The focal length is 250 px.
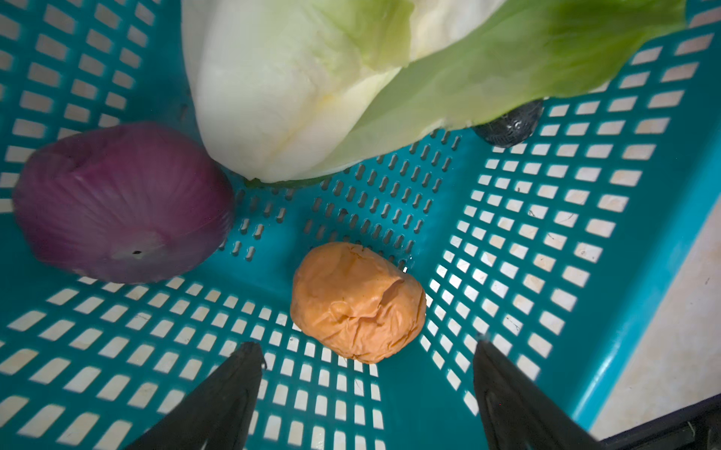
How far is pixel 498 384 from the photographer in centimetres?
7.8

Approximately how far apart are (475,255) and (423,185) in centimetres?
5.6

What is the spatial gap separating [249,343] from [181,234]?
0.177 ft

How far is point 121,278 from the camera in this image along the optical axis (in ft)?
0.358

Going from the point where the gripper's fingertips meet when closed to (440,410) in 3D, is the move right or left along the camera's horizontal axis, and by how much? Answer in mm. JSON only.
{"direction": "right", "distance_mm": 43}

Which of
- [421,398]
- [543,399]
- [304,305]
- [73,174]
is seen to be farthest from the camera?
[421,398]

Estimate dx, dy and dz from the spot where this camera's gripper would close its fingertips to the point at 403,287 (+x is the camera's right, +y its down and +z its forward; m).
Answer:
(0.022, -0.013, 0.045)

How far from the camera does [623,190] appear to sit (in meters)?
0.108

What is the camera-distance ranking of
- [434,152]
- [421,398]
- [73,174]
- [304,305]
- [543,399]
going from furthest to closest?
[434,152] → [421,398] → [304,305] → [73,174] → [543,399]

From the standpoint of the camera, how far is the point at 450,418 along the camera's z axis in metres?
0.133

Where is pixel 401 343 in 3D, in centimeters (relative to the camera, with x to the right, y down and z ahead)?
(2.1, 6.7, 13.9)

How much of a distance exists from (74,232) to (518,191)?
207 millimetres

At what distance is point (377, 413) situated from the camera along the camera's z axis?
6.15 inches

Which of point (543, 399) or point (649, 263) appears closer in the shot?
point (543, 399)

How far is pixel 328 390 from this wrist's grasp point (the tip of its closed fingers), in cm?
7.6

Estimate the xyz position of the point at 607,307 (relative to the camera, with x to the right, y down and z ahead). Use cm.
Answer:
(9.5, 3.5, 9.9)

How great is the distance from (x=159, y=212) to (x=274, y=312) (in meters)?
0.092

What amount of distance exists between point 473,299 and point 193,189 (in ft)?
0.515

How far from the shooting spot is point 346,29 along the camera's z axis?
0.240 feet

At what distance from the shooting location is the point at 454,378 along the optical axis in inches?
5.66

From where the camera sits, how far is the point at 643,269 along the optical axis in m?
0.094

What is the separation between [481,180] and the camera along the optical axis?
17.2cm

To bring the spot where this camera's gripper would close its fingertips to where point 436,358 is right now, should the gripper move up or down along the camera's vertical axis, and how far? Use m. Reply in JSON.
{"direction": "down", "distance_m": 0.032}

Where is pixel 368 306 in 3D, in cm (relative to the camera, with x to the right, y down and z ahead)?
(0.2, 4.4, 12.8)

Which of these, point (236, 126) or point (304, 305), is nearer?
point (236, 126)

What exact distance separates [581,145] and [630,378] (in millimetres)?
261

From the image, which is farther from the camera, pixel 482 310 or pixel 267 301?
pixel 267 301
